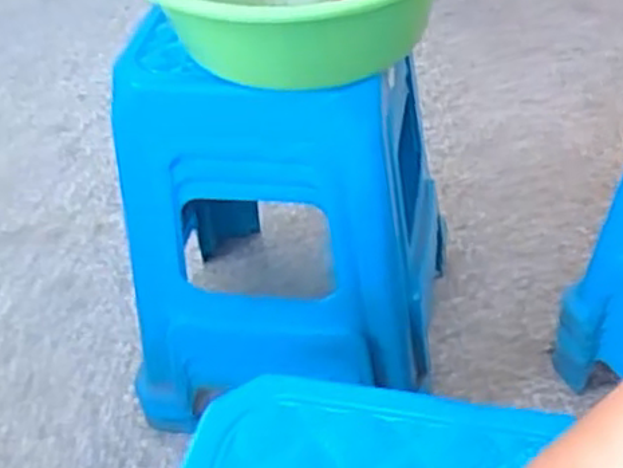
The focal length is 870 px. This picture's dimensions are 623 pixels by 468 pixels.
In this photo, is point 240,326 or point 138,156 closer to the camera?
point 138,156

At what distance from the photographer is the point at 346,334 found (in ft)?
3.21

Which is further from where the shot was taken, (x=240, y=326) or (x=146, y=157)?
(x=240, y=326)

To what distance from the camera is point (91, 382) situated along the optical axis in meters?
1.25

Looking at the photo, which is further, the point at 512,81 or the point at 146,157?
the point at 512,81

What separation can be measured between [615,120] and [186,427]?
0.95 m

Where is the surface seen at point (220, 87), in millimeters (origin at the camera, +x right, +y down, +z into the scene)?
(-85, -140, 834)

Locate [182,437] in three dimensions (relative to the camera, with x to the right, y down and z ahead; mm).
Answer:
(-168, 270, 1193)

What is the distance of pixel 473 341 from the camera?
122.3 centimetres

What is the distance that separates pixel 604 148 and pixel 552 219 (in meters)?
0.21

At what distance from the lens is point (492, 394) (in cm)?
116.5

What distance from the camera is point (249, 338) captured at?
40.70 inches

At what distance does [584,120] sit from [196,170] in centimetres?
95.2

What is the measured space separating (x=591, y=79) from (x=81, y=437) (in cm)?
115.0

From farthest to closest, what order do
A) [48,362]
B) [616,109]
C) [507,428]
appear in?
[616,109] > [48,362] > [507,428]

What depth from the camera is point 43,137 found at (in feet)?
5.61

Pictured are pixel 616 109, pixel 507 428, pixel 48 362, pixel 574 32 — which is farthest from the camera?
pixel 574 32

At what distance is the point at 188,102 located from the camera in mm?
842

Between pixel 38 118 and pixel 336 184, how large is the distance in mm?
1020

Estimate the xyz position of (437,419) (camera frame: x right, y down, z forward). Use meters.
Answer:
(0.080, 0.116, 0.546)

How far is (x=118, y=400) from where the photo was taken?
4.028 feet

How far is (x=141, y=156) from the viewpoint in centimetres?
90.1

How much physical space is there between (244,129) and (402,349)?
0.36m
